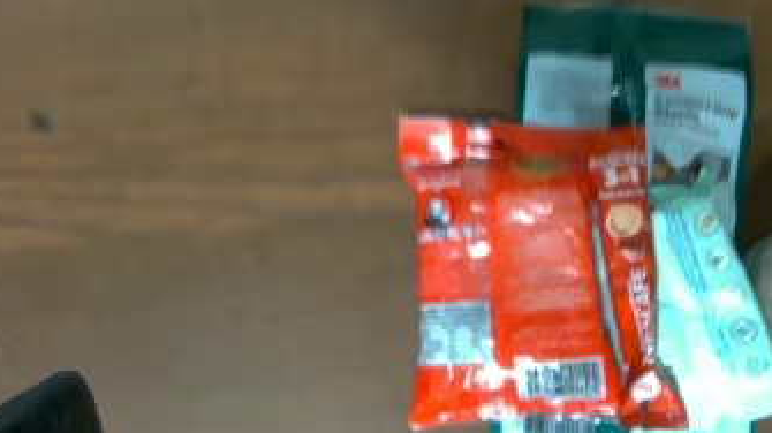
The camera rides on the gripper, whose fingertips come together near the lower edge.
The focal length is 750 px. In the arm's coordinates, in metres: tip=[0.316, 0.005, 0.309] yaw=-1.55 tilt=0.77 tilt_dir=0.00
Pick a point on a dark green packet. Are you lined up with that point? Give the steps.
Dark green packet: pixel (625, 63)
Spot straight below the gripper: (449, 422)
Error right in the picture ≈ 0.103 m
Error up in the picture ≈ 0.201 m
Picture right, in the arm's axes = (cos(yaw), sin(yaw)) = (cos(-1.55), sin(-1.55)) = (0.021, -1.000)
Picture up, in the arm's axes = (-sin(yaw), cos(yaw)) = (1.000, 0.021)
Move = error right × picture right + error up × picture up = 0.103 × (0.021, -1.000) + 0.201 × (1.000, 0.021) = (0.203, -0.099) m
Target = tip + move = (0.316, 0.005) + (0.203, -0.099) = (0.519, -0.094) m
Distance to move = √(0.203² + (-0.099)²) = 0.226 m
Lined up (within 0.02 m)? 0.226 ≥ 0.02, so no
